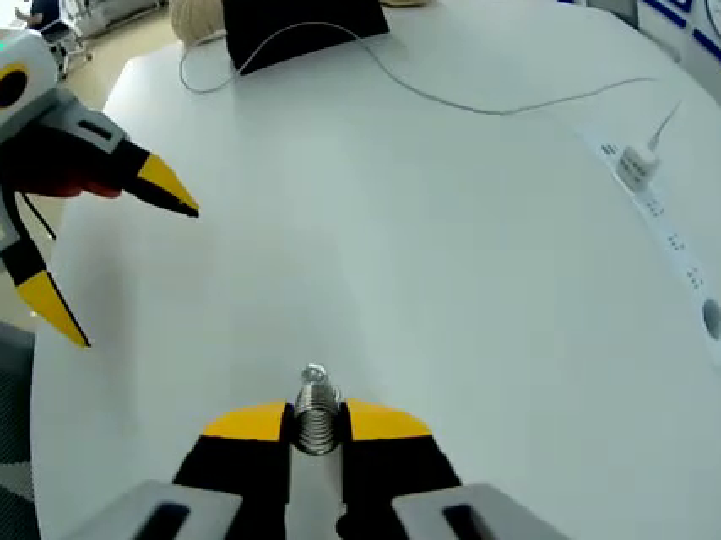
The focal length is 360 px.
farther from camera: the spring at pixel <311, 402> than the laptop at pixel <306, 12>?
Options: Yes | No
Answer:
No
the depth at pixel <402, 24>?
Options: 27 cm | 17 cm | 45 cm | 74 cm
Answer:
45 cm
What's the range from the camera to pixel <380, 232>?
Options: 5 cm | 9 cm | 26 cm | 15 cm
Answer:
26 cm
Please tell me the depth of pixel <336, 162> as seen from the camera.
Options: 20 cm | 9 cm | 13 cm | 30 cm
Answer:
30 cm
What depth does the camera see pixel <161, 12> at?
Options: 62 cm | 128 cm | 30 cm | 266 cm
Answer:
266 cm
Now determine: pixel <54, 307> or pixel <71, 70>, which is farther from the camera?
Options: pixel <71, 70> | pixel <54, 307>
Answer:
pixel <71, 70>
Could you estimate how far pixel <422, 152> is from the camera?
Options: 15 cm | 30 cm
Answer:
30 cm
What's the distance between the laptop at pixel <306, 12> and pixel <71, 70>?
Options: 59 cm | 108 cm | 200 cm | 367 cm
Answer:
367 cm
